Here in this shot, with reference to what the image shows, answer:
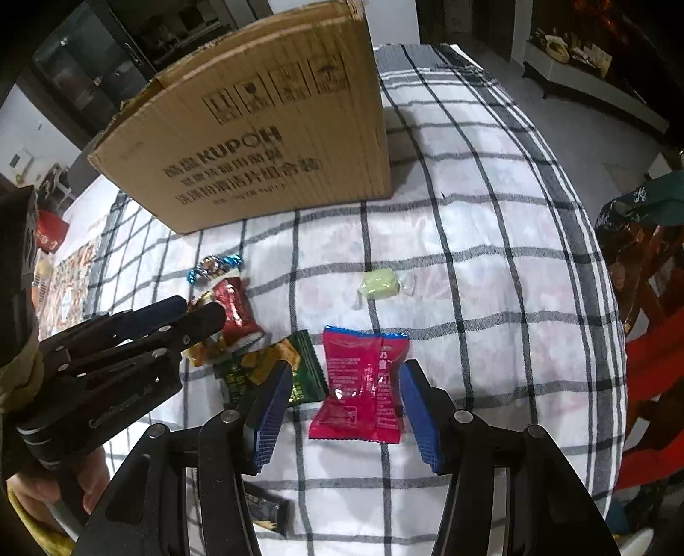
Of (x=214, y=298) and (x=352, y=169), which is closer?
(x=352, y=169)

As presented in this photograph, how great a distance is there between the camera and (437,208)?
199 millimetres

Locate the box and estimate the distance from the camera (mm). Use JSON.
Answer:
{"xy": [265, 140], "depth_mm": 142}

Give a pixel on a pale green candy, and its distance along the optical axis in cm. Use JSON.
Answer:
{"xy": [380, 285], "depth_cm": 18.3}

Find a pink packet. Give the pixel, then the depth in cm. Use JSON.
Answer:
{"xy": [363, 385], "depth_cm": 14.7}

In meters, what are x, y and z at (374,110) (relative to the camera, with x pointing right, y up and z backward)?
(0.016, 0.105, -0.124)

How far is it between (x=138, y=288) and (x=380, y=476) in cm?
32.7

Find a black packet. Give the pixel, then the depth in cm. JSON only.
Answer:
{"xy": [269, 513], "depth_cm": 14.2}

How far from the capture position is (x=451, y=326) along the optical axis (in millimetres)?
170

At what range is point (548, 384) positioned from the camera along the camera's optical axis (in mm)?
139

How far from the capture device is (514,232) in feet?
0.582

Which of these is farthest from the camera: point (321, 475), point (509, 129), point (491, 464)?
point (509, 129)

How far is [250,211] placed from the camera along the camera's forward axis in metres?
0.219

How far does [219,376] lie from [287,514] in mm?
123

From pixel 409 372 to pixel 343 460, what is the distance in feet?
0.326

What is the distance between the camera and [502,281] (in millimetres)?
169

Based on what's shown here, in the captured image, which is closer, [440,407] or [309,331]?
[440,407]

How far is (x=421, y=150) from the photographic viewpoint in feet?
0.724

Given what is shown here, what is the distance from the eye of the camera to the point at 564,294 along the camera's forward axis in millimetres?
153

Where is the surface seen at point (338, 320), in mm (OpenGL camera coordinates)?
(-5, -19, -188)

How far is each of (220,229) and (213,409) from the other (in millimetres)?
174
